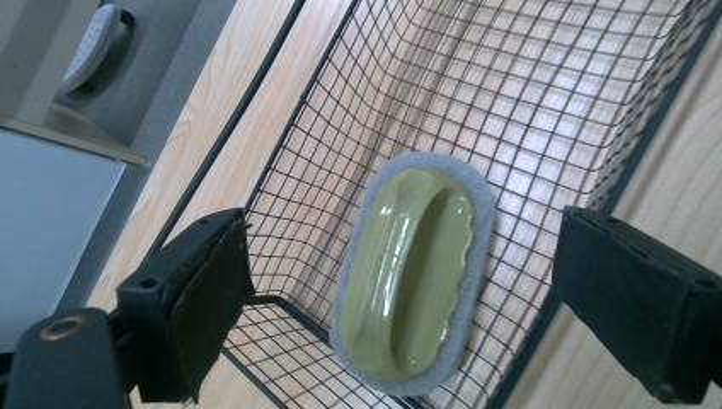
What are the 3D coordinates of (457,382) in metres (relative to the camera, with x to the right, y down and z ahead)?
(0.056, 0.102, 0.210)

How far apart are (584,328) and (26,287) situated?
1.527 metres

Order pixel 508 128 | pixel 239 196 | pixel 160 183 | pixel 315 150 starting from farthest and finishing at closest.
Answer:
pixel 160 183
pixel 239 196
pixel 315 150
pixel 508 128

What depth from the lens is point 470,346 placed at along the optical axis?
21.1 centimetres

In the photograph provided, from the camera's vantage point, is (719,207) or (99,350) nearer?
(99,350)

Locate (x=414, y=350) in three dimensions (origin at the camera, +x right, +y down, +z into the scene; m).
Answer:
(0.029, 0.076, 0.190)

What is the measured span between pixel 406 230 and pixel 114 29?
1.871m

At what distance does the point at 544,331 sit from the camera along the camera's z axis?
122 mm

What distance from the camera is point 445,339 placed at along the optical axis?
0.193m

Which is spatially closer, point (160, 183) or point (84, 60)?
point (160, 183)

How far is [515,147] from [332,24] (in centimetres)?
17.6

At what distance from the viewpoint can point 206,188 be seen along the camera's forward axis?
32.2 centimetres

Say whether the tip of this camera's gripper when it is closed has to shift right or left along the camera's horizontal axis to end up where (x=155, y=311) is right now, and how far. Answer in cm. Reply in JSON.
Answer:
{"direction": "left", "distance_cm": 4.4}

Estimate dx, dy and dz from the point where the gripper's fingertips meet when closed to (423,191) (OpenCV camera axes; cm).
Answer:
(2.3, -1.3, 8.1)

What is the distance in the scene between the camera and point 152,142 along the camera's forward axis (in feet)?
4.456

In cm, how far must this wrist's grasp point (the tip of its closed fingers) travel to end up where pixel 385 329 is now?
8.8

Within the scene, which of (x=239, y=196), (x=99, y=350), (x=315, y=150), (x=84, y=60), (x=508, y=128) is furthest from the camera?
(x=84, y=60)

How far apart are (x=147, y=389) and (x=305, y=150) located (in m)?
0.228

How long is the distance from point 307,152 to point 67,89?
173.5 centimetres

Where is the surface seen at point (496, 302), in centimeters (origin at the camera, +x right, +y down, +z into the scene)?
(7.8, 5.6, 21.0)

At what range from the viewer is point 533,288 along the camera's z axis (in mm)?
203

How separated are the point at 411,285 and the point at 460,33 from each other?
0.562 ft

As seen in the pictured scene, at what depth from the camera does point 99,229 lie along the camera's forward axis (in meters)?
1.268

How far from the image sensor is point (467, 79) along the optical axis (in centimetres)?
23.9

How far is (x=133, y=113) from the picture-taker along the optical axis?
144.2cm

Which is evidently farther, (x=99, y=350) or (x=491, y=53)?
(x=491, y=53)

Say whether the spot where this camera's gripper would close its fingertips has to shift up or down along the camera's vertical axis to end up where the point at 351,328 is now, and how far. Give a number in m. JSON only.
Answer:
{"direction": "down", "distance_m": 0.057}
